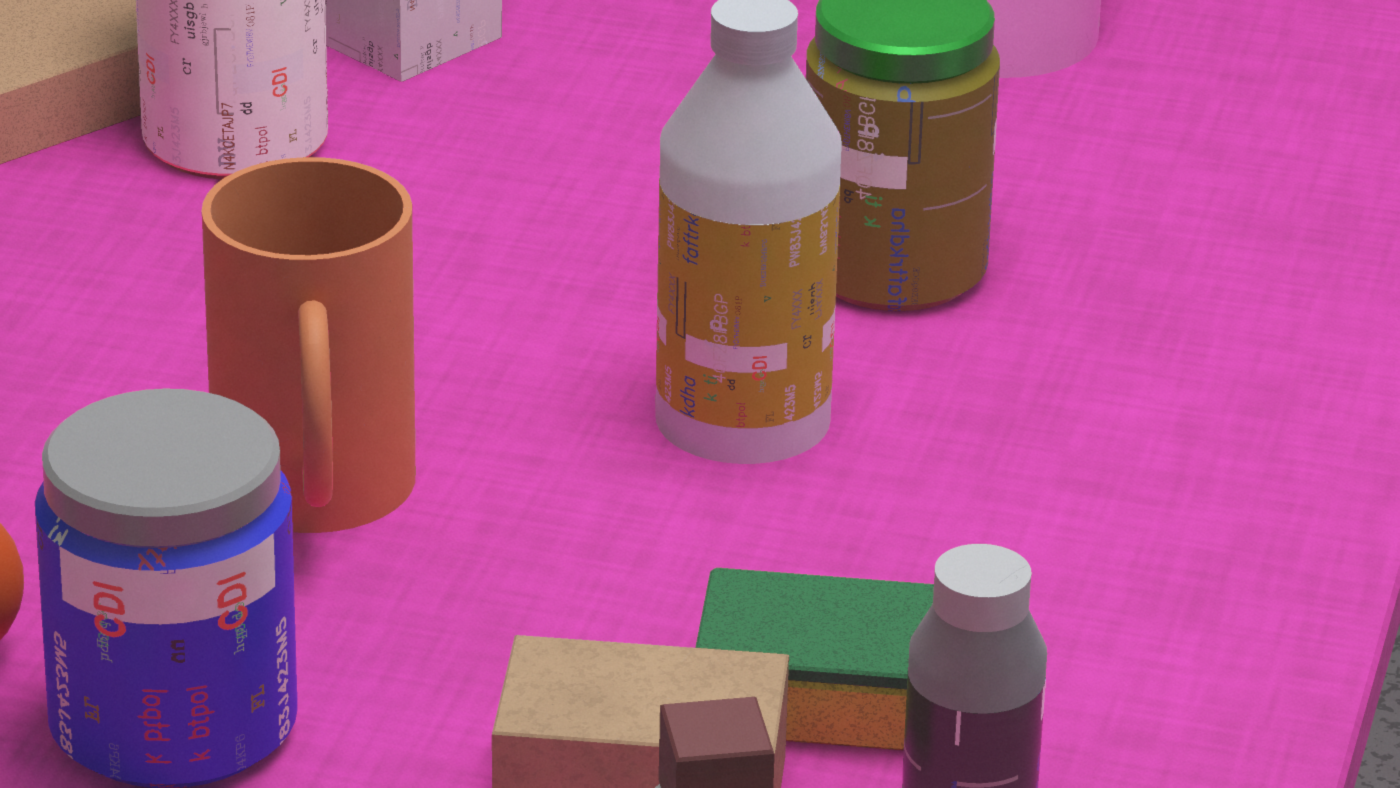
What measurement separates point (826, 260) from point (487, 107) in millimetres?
294

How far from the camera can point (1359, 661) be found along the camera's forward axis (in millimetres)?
1614

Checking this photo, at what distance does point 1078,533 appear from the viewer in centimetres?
167.8

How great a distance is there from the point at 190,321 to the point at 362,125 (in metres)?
0.167

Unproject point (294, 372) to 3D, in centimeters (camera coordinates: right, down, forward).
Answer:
(-13.9, -0.7, 163.4)

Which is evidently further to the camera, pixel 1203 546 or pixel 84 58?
pixel 84 58

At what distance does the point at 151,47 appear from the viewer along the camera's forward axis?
1.865m

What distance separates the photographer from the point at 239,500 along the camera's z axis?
1491mm

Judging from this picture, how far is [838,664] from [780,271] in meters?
0.180

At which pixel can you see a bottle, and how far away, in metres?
(747, 248), 1.666 metres

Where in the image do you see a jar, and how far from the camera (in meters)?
(909, 144), 1.763 meters

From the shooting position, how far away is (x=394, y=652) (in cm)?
160.7

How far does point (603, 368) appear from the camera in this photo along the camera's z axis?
176.7 cm

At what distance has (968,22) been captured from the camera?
69.51 inches

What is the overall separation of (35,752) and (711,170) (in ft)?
1.019

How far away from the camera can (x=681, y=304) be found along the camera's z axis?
5.544ft

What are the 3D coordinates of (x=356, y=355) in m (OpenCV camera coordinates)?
(-0.118, -0.013, 1.636)

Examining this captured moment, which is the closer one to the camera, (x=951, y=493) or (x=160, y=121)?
(x=951, y=493)
